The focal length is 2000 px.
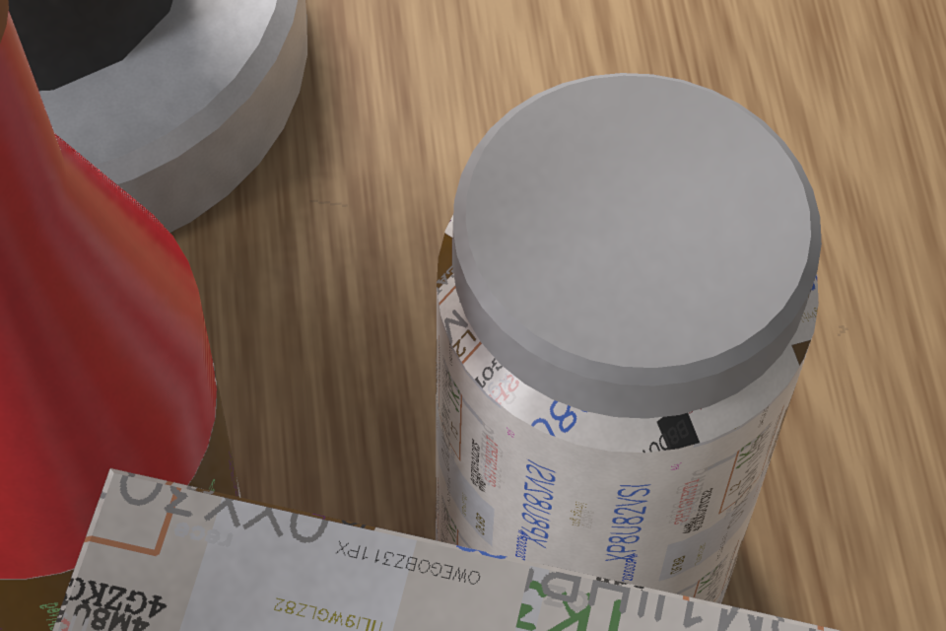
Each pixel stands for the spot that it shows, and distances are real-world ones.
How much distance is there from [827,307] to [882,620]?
77mm

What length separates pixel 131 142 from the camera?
17.37 inches

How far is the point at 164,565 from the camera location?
0.224 meters

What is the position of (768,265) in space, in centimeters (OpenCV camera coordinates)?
(4.6, -0.8, 31.1)

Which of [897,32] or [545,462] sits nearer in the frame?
[545,462]

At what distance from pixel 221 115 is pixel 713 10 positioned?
0.443ft

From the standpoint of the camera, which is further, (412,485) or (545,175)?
(412,485)

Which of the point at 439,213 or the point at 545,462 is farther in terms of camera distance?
the point at 439,213

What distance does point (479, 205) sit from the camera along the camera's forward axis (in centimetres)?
31.6

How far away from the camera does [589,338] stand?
0.304 metres

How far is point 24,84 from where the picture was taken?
24.4 cm

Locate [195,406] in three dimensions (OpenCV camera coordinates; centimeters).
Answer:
(-4.2, 1.4, 30.2)

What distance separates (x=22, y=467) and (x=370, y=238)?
19.9cm

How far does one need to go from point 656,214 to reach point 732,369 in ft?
0.093

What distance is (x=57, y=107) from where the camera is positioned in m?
0.445

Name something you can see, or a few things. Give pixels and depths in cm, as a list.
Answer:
- jar [621, 330]: 30.5 cm

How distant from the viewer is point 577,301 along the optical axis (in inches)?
12.10

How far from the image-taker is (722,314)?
1.006 ft
